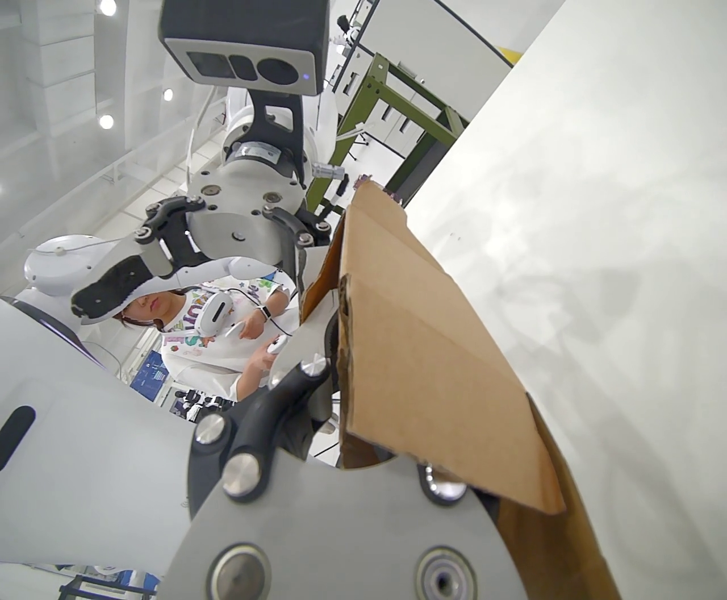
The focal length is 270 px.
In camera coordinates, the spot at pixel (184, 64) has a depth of 0.113 metres.
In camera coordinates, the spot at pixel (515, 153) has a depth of 0.316 metres.
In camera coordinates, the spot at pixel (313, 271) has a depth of 0.143 metres.
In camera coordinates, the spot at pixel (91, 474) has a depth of 0.285 metres.
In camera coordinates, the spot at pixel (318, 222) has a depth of 0.167 metres.
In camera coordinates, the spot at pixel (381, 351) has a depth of 0.072 metres.
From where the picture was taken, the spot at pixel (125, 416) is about 0.344 metres away.
